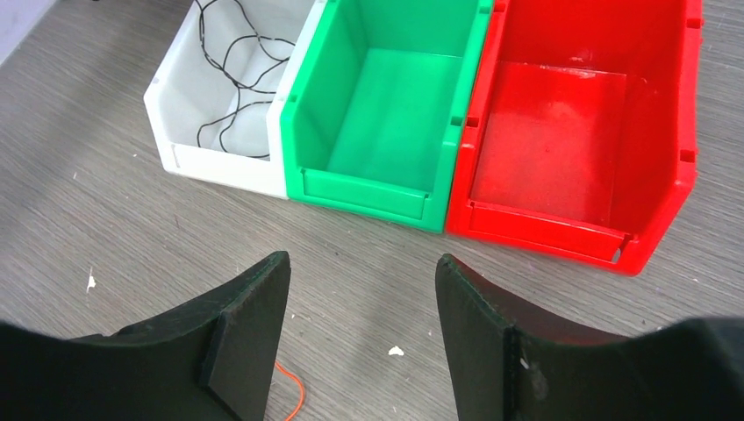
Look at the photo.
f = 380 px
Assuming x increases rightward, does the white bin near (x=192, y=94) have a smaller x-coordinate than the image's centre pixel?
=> yes
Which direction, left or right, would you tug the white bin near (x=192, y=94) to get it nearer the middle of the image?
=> right
